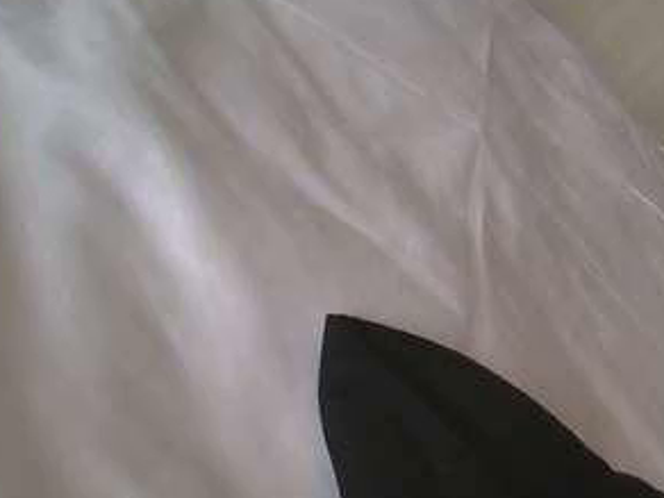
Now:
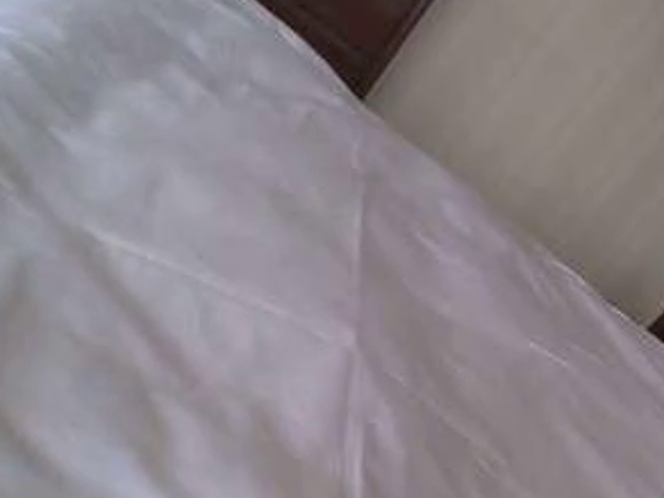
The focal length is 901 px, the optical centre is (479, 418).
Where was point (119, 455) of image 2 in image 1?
[283, 141]
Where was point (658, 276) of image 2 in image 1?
out of view
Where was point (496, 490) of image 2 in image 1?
[597, 286]
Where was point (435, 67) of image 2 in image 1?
out of view
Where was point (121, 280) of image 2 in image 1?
[281, 26]
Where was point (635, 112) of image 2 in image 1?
out of view
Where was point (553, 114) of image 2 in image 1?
out of view
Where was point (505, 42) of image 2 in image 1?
out of view
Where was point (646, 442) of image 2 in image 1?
out of view
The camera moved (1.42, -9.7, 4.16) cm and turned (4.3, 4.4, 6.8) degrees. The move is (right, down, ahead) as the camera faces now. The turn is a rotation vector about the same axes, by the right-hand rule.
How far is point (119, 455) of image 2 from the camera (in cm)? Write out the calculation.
Same point in image 1: (283, 141)
Lens distortion: small
Corrected for the turn = (283, 141) rotated by (-4.3, -4.4, -6.8) degrees = (186, 237)
Parallax in y = 237 - 455 = -218 px
Pixels from centre = 237 - 418 = -181 px
Depth = (focal length * move down - pixels from centre * move ahead) / parallax = (901 * (-9.7) - (-181) * 4.16) / (-218) = (-8739.7 - (-752.96)) / (-218) = -7986.74 / (-218) = 36.6 cm
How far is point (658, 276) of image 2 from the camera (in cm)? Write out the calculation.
Same point in image 1: out of view, so can't triangulate
Estimated depth ≈ 365.0 cm
